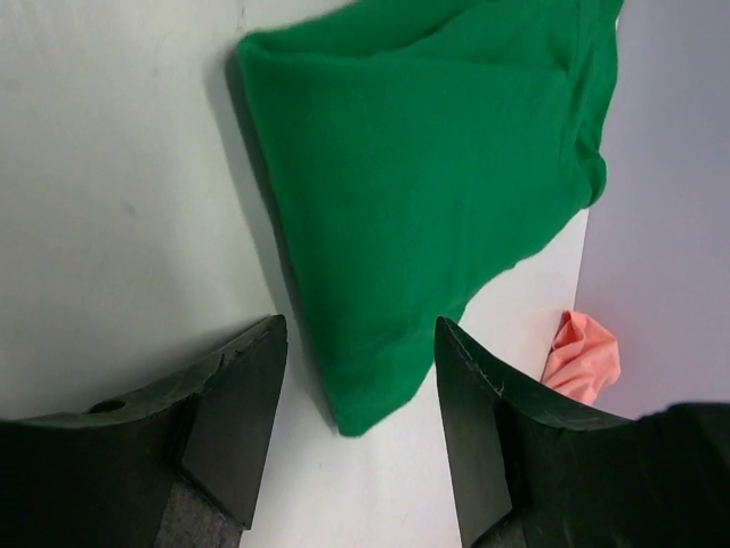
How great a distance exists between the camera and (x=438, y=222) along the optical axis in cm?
15.6

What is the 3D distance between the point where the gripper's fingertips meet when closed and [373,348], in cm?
1.3

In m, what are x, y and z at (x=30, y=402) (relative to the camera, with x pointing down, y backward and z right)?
(0.028, -0.095, -0.074)

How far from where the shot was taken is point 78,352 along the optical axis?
3.98 inches

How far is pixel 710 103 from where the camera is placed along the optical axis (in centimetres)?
42.0

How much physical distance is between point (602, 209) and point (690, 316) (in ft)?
0.513

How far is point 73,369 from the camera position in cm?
10.1

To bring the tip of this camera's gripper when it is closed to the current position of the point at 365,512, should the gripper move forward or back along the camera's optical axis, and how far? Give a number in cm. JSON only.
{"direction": "forward", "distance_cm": 8.5}

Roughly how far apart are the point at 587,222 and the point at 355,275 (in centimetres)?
47.6

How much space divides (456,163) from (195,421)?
0.396 feet

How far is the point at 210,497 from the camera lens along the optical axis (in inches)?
3.24

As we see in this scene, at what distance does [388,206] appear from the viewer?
5.32 inches

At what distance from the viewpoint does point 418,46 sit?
0.446 feet

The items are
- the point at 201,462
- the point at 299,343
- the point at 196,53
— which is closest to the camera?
the point at 201,462

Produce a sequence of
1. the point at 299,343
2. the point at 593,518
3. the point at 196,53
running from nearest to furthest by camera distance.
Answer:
the point at 593,518 < the point at 196,53 < the point at 299,343

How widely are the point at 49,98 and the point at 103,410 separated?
6.1 cm

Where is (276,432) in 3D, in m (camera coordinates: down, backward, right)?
(0.058, -0.163, -0.036)

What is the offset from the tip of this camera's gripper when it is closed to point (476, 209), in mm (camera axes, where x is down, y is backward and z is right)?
(-43, -30, 46)

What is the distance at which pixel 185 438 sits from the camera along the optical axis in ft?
0.235

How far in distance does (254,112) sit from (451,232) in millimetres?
82

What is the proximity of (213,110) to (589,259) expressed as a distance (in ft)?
1.752

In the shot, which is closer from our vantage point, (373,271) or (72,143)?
(72,143)

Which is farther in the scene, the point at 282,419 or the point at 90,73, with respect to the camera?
the point at 282,419

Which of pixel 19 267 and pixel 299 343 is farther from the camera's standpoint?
pixel 299 343

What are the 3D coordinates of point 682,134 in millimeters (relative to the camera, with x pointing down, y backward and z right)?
(-137, -442, 308)

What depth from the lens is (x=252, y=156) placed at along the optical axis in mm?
127

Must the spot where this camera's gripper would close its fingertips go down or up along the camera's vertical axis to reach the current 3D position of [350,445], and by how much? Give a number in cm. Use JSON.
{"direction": "down", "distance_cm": 6.2}
